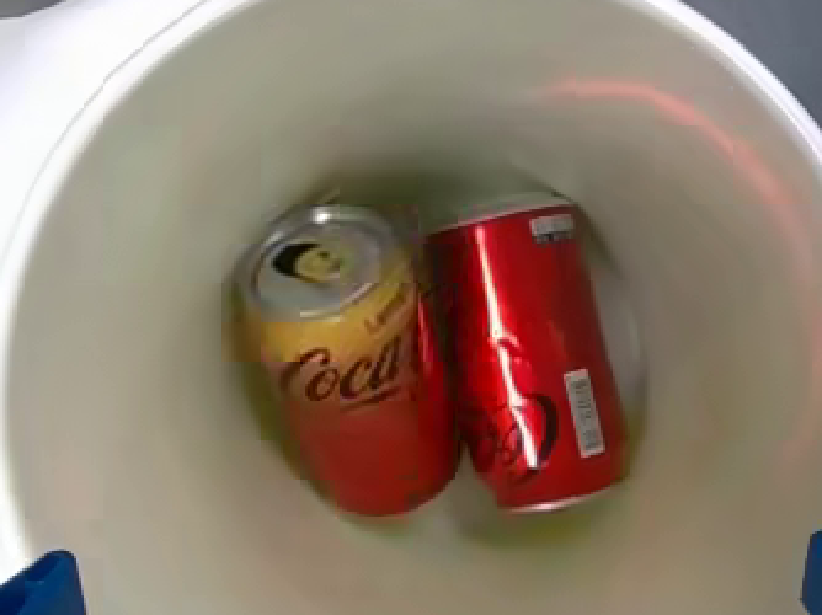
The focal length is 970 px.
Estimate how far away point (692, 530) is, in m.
0.30
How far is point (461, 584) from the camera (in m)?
0.35
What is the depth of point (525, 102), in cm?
30.4
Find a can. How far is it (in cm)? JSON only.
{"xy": [345, 357], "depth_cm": 31.3}
